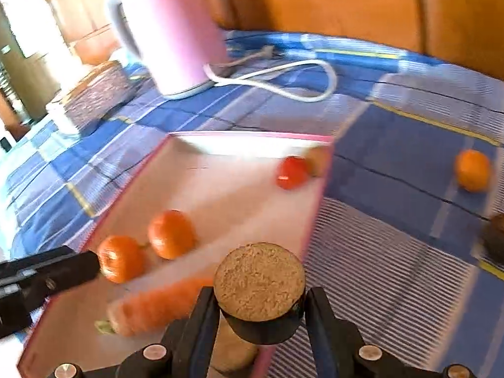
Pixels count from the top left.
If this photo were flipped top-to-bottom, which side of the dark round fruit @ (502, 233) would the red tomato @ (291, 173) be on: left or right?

left

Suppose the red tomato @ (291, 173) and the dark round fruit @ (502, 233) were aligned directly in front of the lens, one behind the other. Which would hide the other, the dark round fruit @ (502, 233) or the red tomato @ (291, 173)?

the dark round fruit

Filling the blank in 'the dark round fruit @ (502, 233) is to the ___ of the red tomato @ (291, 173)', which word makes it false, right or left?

left

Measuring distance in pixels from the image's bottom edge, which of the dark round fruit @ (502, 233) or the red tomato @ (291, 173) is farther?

the red tomato

